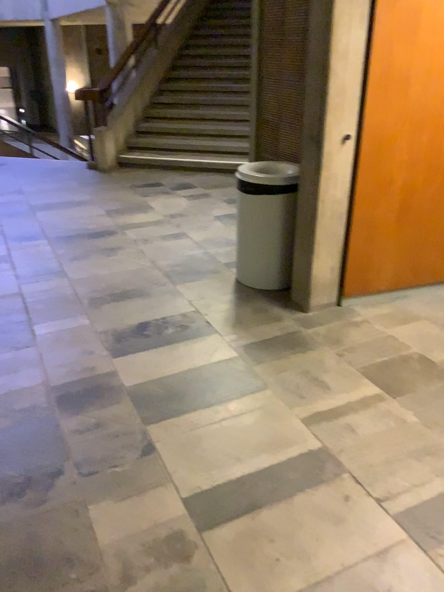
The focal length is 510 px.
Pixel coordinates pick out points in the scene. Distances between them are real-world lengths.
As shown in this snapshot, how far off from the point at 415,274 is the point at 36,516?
7.96 feet

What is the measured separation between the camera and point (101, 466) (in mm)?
1909

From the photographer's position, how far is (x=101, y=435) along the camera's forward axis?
2063 mm

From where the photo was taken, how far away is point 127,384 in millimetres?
2377

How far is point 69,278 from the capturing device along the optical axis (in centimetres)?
345

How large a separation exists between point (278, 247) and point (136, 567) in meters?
2.04

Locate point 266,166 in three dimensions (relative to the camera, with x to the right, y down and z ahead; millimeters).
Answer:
(297, -866, 3379)

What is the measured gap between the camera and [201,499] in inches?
69.7

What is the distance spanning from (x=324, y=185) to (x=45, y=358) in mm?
1693

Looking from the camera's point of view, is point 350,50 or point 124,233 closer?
point 350,50

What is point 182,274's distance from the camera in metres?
3.51

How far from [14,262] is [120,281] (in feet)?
2.96

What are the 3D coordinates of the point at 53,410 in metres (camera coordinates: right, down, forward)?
(-0.73, 0.50, 2.20)

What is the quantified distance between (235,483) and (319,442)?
40 centimetres

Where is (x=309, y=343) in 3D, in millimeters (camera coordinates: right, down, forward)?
(467, 254, 2707)

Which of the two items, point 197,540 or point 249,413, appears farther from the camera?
point 249,413

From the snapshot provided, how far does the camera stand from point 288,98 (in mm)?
3427

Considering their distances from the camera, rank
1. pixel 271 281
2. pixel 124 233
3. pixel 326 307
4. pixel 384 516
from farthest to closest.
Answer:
1. pixel 124 233
2. pixel 271 281
3. pixel 326 307
4. pixel 384 516

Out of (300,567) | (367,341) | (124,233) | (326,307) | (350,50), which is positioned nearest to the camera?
(300,567)

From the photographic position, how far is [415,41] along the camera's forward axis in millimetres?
2465

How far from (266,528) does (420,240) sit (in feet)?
6.56

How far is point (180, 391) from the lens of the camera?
7.65 feet

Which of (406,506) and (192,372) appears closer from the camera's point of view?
(406,506)
